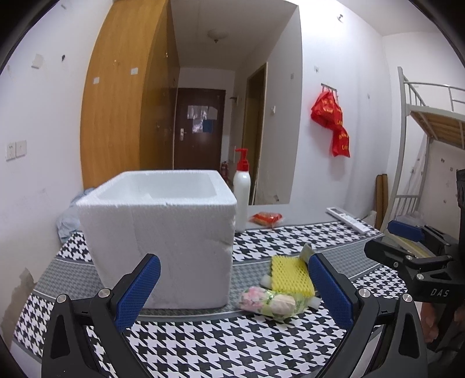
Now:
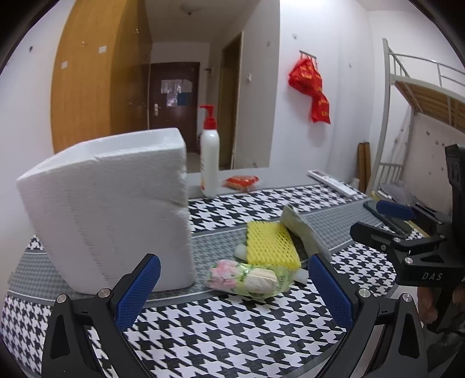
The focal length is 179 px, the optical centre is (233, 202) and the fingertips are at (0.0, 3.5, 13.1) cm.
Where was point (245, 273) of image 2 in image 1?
[271, 298]
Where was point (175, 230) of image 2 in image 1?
[222, 262]
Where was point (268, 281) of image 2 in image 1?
[289, 304]
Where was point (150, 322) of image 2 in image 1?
[187, 333]
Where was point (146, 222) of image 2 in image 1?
[201, 255]
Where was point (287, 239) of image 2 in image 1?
[305, 271]
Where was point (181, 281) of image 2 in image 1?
[216, 301]
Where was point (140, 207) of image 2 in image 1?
[198, 244]
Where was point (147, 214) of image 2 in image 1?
[202, 249]
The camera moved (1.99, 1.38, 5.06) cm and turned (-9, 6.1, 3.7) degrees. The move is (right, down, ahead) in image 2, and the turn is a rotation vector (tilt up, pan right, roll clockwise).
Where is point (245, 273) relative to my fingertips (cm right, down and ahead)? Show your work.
In image 1: (271, 298)
Lens distortion: too large to triangulate
Depth ~ 17.5 cm
Right of the camera ~ 1.2 cm
Down from the camera ~ 7.4 cm
From the fingertips = (right, down, depth) - fingertips = (1.2, 7.4, 17.5) - (0.0, 3.5, 13.1) = (1.2, 3.9, 4.4) cm
Between the fingers? no
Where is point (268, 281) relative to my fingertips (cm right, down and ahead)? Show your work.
In image 1: (289, 304)
Lens distortion: too large to triangulate
Depth ~ 16.5 cm
Right of the camera ~ 3.5 cm
Down from the camera ~ 7.9 cm
From the fingertips = (right, down, depth) - fingertips = (3.5, 7.9, 16.5) - (0.0, 3.5, 13.1) = (3.5, 4.4, 3.4) cm
Between the fingers? no
